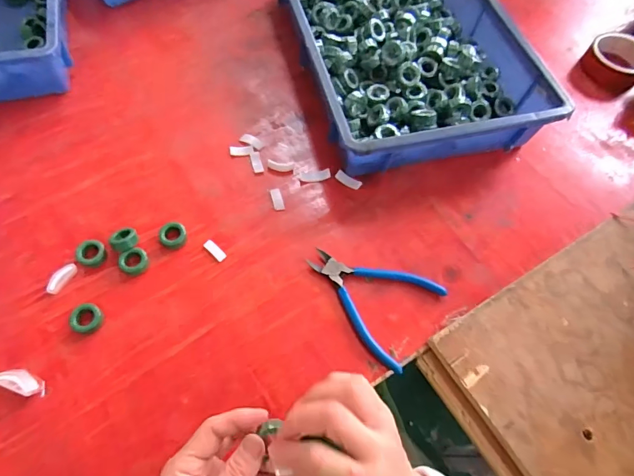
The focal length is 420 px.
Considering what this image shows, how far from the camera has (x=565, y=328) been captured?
460mm

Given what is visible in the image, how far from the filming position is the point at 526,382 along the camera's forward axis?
430 millimetres

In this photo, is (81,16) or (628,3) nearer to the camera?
(81,16)

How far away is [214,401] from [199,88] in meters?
0.41

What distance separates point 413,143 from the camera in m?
0.48

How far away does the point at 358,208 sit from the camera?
515 mm

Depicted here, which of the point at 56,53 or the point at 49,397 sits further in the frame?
the point at 56,53

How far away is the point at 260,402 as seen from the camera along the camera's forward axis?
0.41 metres

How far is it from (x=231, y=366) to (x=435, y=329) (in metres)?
0.22

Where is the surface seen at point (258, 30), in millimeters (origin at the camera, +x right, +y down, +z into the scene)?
(-94, -329, 654)

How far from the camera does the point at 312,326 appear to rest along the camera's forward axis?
1.446ft

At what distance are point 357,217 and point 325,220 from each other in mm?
39

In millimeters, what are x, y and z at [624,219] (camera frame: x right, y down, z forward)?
(373, -23, 528)

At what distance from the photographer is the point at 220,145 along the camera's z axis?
1.769 ft

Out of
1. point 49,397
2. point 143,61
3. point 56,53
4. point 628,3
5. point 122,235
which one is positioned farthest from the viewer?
point 628,3

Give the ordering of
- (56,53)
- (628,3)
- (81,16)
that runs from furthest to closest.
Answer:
(628,3)
(81,16)
(56,53)

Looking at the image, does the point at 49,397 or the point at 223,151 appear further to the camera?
the point at 223,151

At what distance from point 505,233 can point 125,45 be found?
571 mm

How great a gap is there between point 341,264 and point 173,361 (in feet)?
0.68

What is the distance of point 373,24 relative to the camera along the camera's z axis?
23.04 inches

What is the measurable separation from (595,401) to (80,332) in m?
0.52

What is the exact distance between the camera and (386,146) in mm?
474

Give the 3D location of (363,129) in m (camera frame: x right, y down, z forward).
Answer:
(0.059, -0.143, 0.549)
